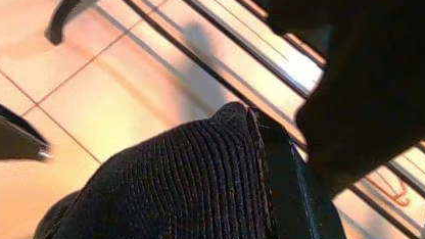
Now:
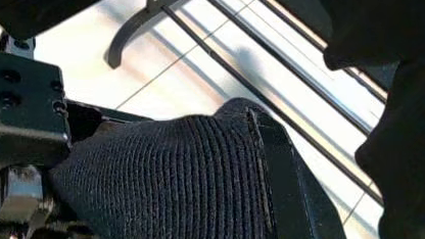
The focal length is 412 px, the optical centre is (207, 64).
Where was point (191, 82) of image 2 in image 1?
[137, 57]
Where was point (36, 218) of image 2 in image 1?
moved
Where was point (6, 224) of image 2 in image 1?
moved
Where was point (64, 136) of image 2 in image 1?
moved
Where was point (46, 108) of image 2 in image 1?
moved
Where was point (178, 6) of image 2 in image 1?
out of view
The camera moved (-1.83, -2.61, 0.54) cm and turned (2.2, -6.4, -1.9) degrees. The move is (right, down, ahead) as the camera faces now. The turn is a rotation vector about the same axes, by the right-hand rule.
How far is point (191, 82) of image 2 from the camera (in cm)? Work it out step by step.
Same point in image 1: (137, 57)
Lens distortion: small
Without the rotation = (137, 57) rotated by (-2.2, 6.4, 1.9) degrees = (184, 71)
Shift in y = 71 - 82 = -11 px
Pixels from centre = 71 - 64 = 7 px
Depth = (focal length * move down - pixels from centre * move ahead) / shift = (412 * (-2.61) - 7 * 0.54) / (-11) = (-1075.32 - 3.78) / (-11) = -1079.1 / (-11) = 98.1 cm
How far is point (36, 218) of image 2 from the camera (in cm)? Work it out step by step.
Same point in image 1: it moved, so can't triangulate
Depth ~ 11.5 cm
